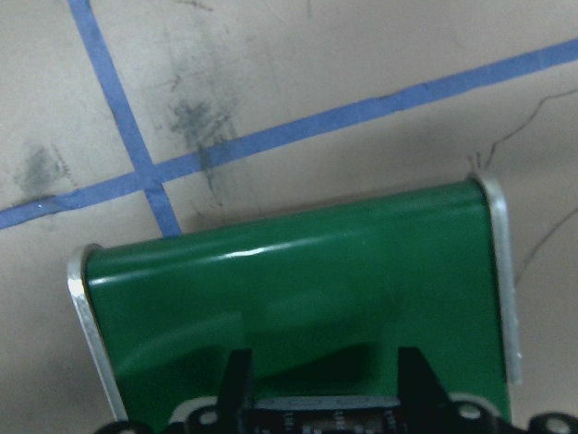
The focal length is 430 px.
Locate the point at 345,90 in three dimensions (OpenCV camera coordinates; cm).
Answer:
(2.8, -6.2, 21.1)

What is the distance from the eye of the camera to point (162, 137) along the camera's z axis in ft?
0.714

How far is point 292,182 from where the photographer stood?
0.729 ft

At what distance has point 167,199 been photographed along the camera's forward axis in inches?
8.87

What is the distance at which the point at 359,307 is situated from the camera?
163mm

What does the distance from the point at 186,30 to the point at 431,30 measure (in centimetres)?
11.8

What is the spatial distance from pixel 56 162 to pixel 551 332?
0.286 meters

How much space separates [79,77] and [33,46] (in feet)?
0.084

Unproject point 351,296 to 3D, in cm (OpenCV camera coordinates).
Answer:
(2.4, 3.0, 16.2)

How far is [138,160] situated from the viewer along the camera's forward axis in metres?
0.221

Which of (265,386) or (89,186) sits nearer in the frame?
(265,386)

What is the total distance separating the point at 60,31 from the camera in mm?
207

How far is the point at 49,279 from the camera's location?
23.7 centimetres

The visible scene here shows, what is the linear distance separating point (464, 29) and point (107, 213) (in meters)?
0.203

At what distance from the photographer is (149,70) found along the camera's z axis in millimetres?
210

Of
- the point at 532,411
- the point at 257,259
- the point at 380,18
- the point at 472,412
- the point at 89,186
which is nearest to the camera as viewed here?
the point at 472,412

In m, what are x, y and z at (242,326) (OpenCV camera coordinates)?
(-0.018, 0.042, 0.165)

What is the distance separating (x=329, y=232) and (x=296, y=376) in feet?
0.199

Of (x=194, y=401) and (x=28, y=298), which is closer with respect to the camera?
(x=194, y=401)

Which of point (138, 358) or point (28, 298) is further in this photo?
point (28, 298)

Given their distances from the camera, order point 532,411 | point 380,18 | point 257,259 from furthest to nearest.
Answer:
point 532,411, point 380,18, point 257,259

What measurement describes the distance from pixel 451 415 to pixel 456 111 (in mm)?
152

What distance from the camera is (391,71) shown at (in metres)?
0.209
